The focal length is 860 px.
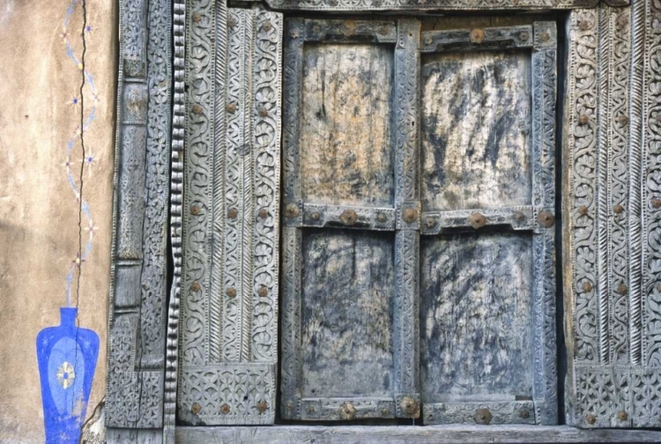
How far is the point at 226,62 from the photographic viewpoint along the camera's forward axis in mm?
2953

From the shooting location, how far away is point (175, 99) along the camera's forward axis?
2.88 m

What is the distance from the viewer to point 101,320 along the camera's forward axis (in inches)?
112

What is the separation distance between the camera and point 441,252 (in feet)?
10.0

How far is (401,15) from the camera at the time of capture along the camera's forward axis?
10.0ft

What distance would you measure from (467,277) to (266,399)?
2.69 feet

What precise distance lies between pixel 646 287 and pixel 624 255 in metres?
0.13

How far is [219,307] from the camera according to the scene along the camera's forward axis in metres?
2.90

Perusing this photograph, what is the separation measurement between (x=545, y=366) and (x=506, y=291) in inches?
11.5

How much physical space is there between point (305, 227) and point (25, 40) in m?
1.13

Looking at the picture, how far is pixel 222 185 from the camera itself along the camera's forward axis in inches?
115

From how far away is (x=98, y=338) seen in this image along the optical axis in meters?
2.85

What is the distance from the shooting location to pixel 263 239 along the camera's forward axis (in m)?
2.93

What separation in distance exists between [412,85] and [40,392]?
163 cm

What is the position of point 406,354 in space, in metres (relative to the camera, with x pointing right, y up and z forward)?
(0.26, -0.46, 2.98)

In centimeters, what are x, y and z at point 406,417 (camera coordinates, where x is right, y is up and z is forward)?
(26, -67, 297)

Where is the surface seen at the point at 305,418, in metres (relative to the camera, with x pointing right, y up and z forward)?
(-0.09, -0.67, 2.96)

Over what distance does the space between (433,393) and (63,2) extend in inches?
72.6
